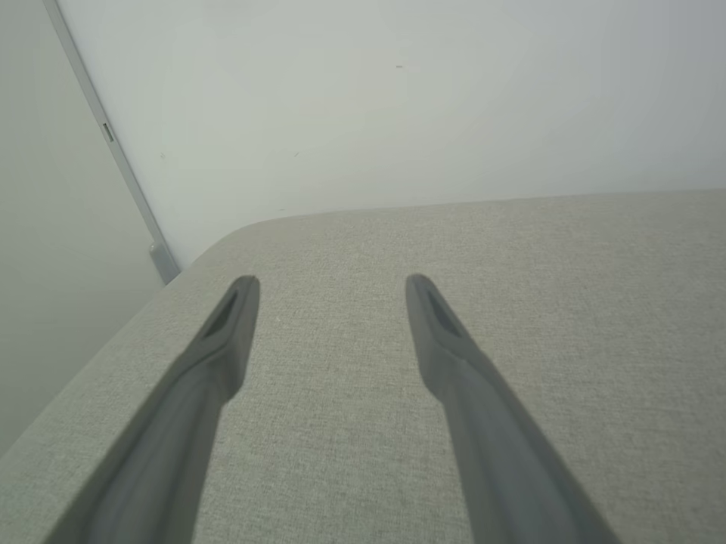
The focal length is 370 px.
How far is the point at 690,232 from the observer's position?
0.332m

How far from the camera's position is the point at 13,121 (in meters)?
0.565

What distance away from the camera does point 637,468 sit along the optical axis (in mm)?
186

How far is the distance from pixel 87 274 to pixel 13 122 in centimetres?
29.9

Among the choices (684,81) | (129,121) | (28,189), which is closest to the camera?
(684,81)

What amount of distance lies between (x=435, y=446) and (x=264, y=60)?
2.163 ft

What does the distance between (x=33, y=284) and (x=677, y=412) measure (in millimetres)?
857

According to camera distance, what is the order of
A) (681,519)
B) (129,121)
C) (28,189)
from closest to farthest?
(681,519)
(28,189)
(129,121)

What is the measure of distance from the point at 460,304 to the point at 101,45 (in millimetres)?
832

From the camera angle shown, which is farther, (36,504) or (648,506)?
(36,504)

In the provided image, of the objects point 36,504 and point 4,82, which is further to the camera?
point 4,82

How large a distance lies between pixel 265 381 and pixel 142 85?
0.721 m

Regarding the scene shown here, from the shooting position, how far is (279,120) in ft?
2.226

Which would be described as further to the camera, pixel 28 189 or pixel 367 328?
pixel 28 189

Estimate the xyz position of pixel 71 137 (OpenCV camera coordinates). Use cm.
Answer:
(-56.6, -26.2, 67.1)

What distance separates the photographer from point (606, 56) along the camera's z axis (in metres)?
0.519

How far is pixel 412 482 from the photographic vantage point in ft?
0.655

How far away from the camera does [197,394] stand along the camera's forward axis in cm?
7.2

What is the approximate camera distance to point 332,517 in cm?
19.2

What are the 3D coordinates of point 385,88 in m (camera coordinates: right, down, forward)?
(0.038, -0.308, 0.608)

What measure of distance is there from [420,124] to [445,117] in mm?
41

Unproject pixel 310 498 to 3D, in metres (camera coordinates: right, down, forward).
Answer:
(-0.028, 0.123, 0.201)

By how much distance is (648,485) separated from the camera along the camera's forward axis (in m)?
0.180
